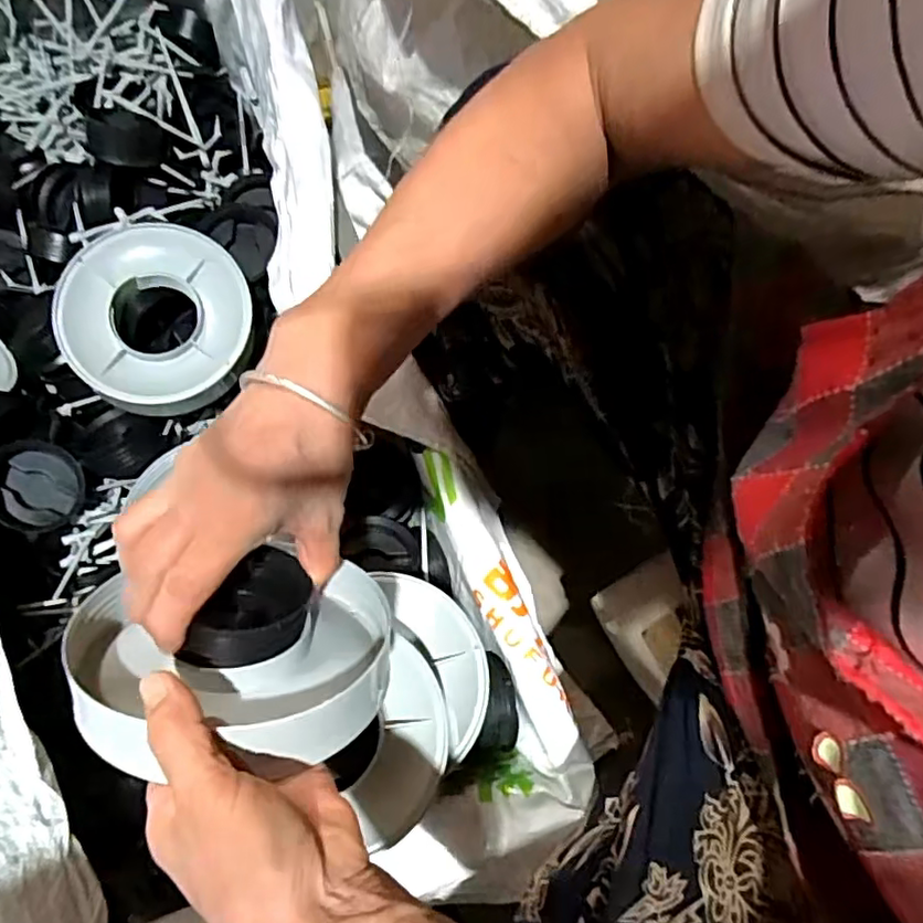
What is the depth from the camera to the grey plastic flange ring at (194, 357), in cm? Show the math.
Edge pixels: (51, 319), (253, 319)
Real size across the line of sight ≈ 16.8 cm
Size in the image = 253 - 51 = 202 px
Focal length ≈ 680 px
Distance = focal length · real size / size in the image = 680 · 16.8 / 202 = 56.6 cm
